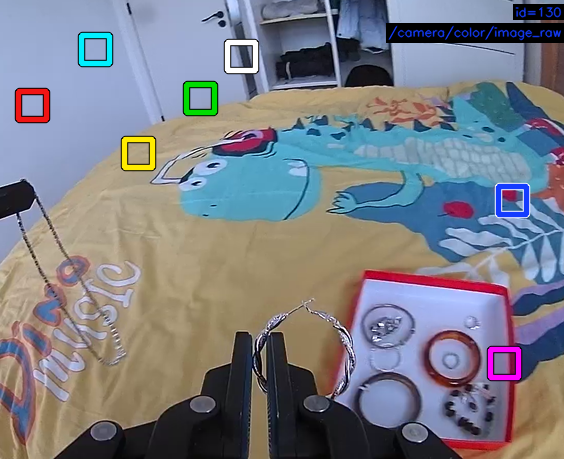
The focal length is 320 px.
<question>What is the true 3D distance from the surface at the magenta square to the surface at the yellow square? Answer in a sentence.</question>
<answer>The actual distance between the surface at the magenta square and the surface at the yellow square is close to 117.1 cm.</answer>
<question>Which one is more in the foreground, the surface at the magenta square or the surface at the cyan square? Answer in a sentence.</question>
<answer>Between the surface at the magenta square and the surface at the cyan square, the one that comes first in depth is the surface at the magenta square.</answer>
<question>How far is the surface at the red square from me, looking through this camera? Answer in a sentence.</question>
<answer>The surface at the red square is at a depth of 131.6 cm.</answer>
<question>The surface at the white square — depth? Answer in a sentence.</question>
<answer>The camera is separated from the surface at the white square by 186.5 cm.</answer>
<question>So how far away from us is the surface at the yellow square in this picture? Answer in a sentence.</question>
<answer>The distance from the camera to the surface at the yellow square comes out to 104.7 cm.</answer>
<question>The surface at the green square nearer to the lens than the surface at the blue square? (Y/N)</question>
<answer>N</answer>
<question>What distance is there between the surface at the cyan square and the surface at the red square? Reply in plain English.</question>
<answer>Straight-line distance, the surface at the cyan square to the surface at the red square: 69.8 cm.</answer>
